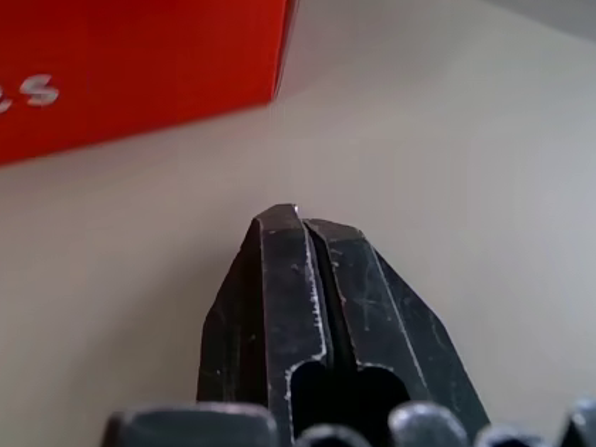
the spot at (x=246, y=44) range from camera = 11 cm.
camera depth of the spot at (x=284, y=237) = 8 cm.
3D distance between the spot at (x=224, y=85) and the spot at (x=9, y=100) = 4 cm.
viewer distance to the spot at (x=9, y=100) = 10 cm.
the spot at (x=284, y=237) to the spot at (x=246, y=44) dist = 5 cm.
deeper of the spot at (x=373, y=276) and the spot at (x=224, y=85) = The spot at (x=224, y=85).
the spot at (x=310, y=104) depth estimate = 12 cm.
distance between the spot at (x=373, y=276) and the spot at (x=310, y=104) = 6 cm.
